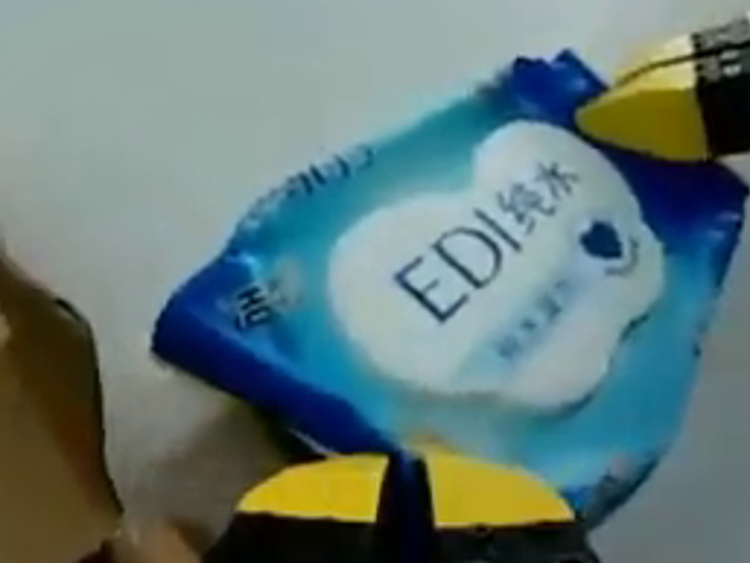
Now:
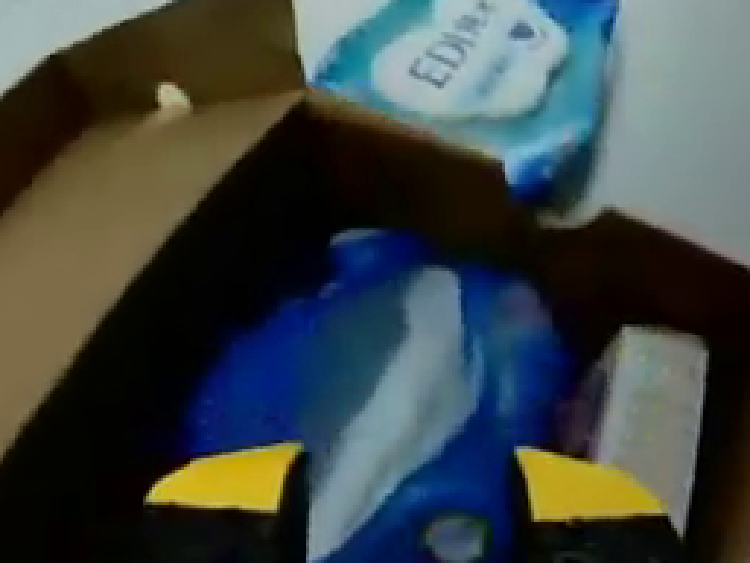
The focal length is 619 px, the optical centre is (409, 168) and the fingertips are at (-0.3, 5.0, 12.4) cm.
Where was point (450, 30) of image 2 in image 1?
[490, 209]
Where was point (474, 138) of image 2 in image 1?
[466, 446]
